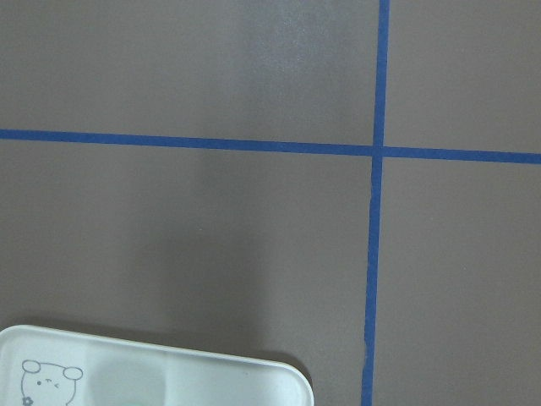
> What distance is there between pixel column 528, row 127 and pixel column 458, row 225, in inches? Just the number.
4.6
> What distance is there between pixel column 116, row 333 and pixel column 156, row 393, in inches? Just the number.
2.7
> What distance is there between pixel column 173, row 237 and pixel column 148, row 313, in inches? Just the number.
3.0
> distance camera pixel column 528, row 127
(Unit: inches) Just the number.
14.6
